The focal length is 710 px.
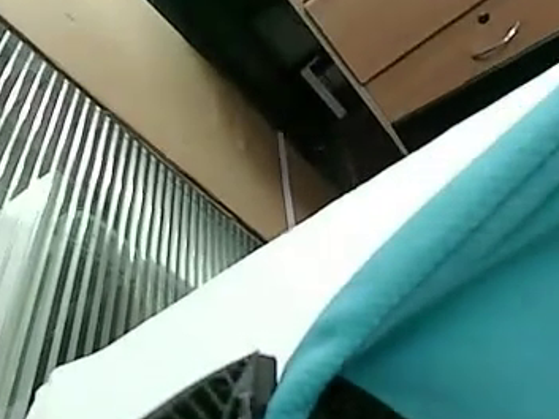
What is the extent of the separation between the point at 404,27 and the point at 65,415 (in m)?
1.12

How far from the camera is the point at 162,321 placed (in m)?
0.69

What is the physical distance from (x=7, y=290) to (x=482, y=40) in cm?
110.0

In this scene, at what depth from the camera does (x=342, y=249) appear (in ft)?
1.90

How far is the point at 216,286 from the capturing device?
666 mm

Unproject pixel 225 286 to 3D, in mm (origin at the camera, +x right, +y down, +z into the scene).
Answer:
(-49, 71, 656)

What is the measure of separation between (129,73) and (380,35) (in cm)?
53.2

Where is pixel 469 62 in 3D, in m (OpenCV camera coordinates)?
(0.421, -0.325, 1.590)

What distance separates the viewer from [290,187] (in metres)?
1.85

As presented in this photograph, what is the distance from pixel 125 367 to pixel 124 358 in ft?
0.05

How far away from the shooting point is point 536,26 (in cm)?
153.1

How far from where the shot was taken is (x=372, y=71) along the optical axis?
63.31 inches

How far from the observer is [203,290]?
2.221 ft

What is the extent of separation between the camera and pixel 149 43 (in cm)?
159.0

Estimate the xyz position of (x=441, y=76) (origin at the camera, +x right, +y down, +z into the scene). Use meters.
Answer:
(0.362, -0.297, 1.610)

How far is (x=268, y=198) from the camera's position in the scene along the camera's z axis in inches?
68.19
